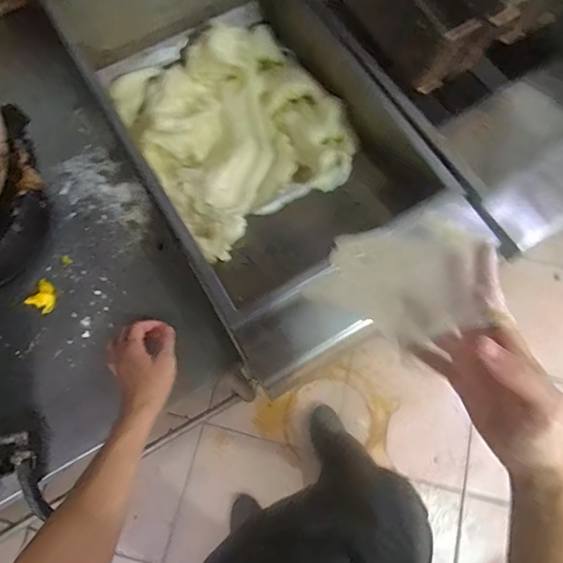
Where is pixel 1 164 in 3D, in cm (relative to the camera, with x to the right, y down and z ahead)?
(-32.0, -13.4, 51.7)

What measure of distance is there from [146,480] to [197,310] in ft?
2.784

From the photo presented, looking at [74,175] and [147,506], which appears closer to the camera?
[74,175]

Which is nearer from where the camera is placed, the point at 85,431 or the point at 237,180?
the point at 85,431

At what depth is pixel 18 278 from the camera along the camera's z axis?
0.690 metres

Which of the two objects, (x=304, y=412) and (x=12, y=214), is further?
(x=304, y=412)

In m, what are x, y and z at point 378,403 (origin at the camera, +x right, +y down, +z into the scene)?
(0.301, 0.377, 1.397)

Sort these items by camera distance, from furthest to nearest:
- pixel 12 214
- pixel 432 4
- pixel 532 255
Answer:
1. pixel 532 255
2. pixel 432 4
3. pixel 12 214

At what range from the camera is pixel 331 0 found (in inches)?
33.41

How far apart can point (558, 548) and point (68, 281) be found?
2.169 ft

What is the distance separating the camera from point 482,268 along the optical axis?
34.7 centimetres

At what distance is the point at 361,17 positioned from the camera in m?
0.857

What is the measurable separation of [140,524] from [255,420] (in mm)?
434

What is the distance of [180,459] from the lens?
137.0cm

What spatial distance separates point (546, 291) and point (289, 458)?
1020 millimetres

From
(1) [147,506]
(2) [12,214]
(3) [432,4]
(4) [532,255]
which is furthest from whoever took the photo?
(4) [532,255]

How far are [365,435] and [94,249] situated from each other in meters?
1.019

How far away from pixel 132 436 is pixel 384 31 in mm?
812

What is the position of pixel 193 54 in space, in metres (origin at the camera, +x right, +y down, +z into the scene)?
(-0.159, -0.413, 0.822)

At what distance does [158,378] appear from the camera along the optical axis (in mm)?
564

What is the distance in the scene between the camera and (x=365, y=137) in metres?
0.816

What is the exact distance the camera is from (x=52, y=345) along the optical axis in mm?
657

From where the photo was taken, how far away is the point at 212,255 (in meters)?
0.706
